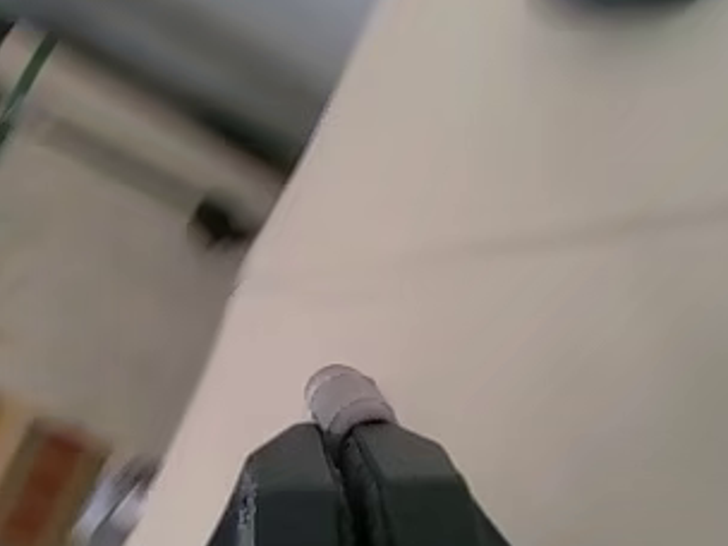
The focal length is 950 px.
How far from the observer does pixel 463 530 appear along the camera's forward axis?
71mm

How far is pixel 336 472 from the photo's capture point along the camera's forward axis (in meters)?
0.08

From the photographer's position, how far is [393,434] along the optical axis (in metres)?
0.09

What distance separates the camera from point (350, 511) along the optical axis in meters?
0.07

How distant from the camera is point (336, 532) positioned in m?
0.07
